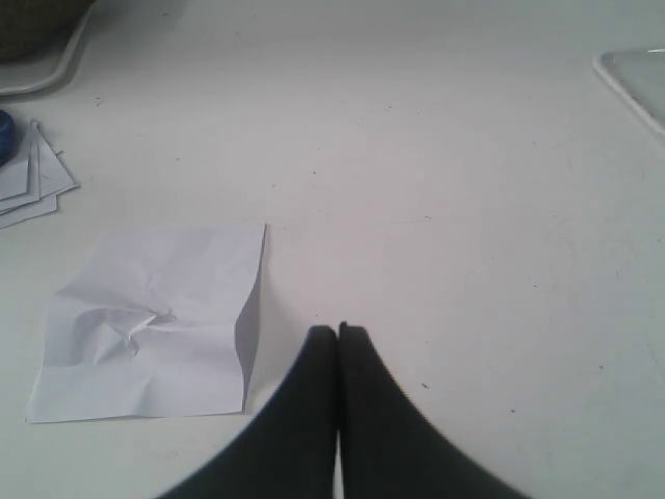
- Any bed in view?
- no
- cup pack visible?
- no
